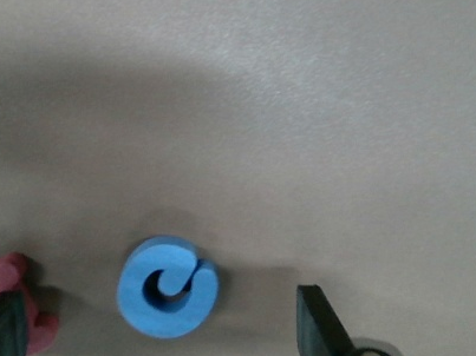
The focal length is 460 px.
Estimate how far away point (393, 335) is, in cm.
16.2
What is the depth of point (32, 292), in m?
0.150
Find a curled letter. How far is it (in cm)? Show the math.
Position in the image: (168, 287)
Endpoints: (130, 255), (202, 322)
Size in the image = √((202 − 130)² + (322 − 255)²) = 98 px
True size ≈ 3.2 cm
Distance from the camera = focal length × true size / size in the image = 460 × 3.2 / 98 = 15.0 cm
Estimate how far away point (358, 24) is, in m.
0.146
